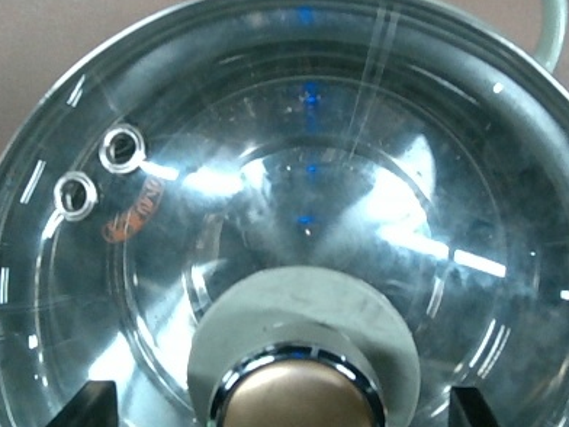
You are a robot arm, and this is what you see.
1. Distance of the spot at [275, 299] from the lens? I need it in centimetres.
roughly 15.6 centimetres
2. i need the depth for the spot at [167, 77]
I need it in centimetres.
roughly 19.7 centimetres
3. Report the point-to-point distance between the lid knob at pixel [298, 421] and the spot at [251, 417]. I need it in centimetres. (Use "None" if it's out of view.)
roughly 1.1 centimetres
